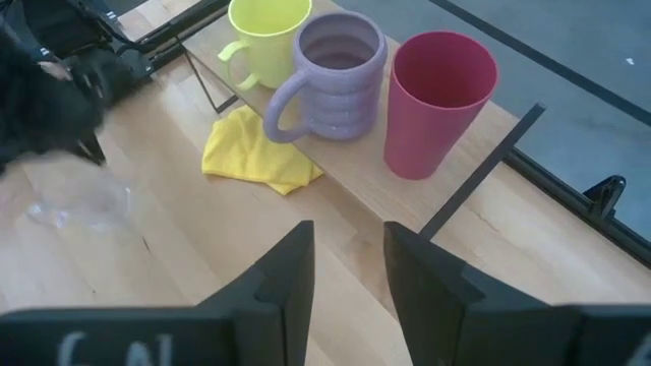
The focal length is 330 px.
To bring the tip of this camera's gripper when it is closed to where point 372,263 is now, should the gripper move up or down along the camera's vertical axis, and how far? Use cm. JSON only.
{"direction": "down", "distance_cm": 9.1}

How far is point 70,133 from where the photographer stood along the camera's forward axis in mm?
300

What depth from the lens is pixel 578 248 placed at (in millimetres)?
441

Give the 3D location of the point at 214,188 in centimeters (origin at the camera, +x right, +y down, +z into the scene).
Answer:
(-17.5, 0.7, 51.8)

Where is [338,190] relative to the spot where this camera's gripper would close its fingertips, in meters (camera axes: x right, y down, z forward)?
(0.007, -0.008, 0.397)

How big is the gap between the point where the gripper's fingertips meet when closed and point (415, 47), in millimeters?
203

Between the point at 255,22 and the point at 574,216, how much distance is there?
0.486 metres

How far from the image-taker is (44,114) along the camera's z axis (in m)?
0.293

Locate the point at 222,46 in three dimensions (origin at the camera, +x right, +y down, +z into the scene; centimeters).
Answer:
(-14.0, -18.4, 44.3)

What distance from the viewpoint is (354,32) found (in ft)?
1.028

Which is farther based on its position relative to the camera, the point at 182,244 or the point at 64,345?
the point at 182,244

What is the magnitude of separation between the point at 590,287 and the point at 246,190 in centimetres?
48.5

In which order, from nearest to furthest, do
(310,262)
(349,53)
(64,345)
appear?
(64,345), (310,262), (349,53)

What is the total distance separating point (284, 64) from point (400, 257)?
1.035 ft

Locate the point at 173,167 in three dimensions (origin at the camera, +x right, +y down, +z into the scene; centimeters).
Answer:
(-24.8, -2.7, 53.7)

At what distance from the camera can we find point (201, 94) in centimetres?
59.9

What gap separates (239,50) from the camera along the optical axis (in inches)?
13.37

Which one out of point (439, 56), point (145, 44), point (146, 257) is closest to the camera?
point (439, 56)

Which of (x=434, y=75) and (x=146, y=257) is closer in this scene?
(x=434, y=75)

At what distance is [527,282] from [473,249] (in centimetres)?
7.6

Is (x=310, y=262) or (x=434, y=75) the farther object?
(x=434, y=75)

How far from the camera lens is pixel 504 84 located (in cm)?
160.2

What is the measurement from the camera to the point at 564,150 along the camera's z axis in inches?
56.02

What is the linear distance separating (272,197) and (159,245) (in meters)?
0.177

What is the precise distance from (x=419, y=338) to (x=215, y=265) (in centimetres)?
43.2

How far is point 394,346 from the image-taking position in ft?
1.352

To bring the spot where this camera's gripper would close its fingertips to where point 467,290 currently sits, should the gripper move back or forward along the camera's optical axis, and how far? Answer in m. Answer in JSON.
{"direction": "back", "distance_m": 0.044}
